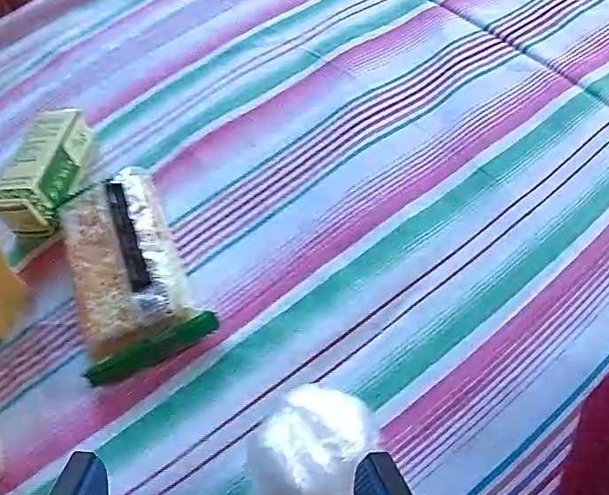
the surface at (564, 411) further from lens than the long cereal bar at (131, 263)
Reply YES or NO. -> NO
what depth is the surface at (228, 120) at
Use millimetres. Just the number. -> 301
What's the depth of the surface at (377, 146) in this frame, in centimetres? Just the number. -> 27
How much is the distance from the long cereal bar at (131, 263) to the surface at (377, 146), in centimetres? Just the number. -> 13
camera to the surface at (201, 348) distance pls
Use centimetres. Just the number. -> 22
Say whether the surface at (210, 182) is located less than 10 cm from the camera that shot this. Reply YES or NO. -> NO
